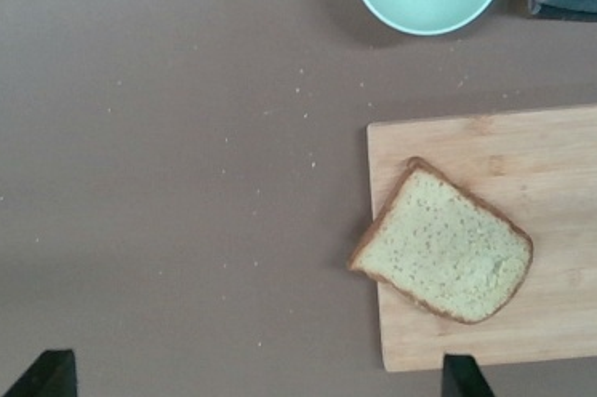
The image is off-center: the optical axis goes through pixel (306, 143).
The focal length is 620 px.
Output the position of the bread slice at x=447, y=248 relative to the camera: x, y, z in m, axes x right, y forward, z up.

[0.123, 0.541, -0.092]

